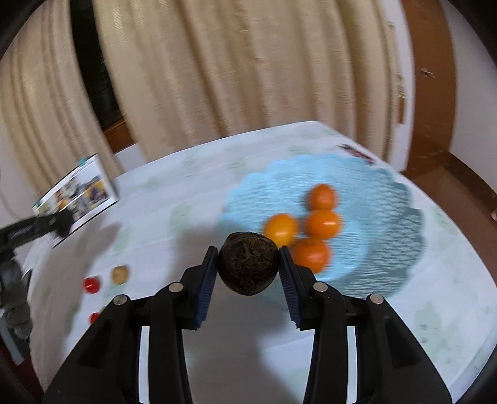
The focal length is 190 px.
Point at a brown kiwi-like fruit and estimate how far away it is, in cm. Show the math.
Position in the image: (249, 257)
Edges: (221, 249), (275, 277)
Apparent size = √((275 - 221)² + (277 - 249)²) = 61 px
Physical size ≈ 3.7 cm
Distance = focal length · physical size / apparent size = 190 · 3.7 / 61 = 11.5 cm
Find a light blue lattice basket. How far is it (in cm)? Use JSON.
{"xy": [378, 244], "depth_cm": 17.1}
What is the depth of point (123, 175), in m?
0.476
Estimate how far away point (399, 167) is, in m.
1.085
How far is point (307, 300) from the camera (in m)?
0.069
